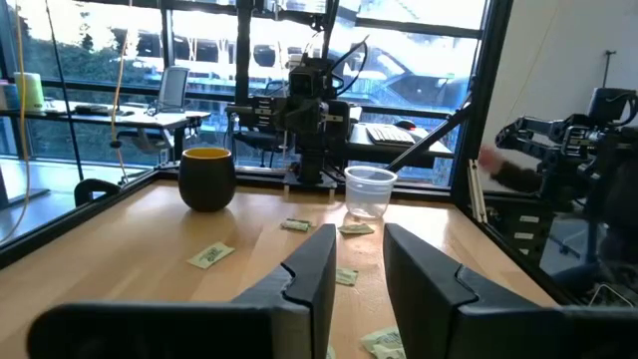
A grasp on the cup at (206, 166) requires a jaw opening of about 0.100m.
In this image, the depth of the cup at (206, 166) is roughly 0.570m.
